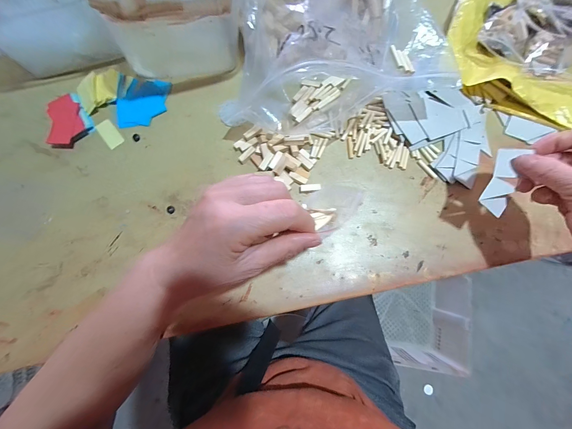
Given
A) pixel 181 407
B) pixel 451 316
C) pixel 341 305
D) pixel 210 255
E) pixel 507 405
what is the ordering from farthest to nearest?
1. pixel 507 405
2. pixel 451 316
3. pixel 341 305
4. pixel 181 407
5. pixel 210 255

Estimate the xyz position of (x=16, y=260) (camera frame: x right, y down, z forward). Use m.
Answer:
(-0.322, 0.055, 0.292)

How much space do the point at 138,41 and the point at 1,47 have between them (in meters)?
0.188

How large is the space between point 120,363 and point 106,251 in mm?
144

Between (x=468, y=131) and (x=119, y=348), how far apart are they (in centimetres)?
45.5

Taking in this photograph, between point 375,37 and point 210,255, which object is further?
point 375,37

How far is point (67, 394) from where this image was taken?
197 millimetres

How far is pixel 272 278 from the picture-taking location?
0.288 metres

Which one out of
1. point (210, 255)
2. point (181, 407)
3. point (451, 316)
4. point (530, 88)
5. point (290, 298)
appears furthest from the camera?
point (451, 316)

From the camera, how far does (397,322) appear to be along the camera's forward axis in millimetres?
962

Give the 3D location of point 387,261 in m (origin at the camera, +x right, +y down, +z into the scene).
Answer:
(0.122, 0.056, 0.293)

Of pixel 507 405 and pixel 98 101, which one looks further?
pixel 507 405

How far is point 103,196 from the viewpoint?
31.4 cm

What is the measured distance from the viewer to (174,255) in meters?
0.182

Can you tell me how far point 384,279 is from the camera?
286 millimetres

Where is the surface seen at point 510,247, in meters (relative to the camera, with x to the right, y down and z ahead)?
(0.272, 0.039, 0.296)

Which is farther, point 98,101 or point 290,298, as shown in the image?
point 98,101

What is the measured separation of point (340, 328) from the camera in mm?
506

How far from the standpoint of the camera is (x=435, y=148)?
1.060ft

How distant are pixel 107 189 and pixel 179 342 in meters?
0.287

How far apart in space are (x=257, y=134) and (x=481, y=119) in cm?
30.3

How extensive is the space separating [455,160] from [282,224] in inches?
11.01

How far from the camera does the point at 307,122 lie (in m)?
0.330
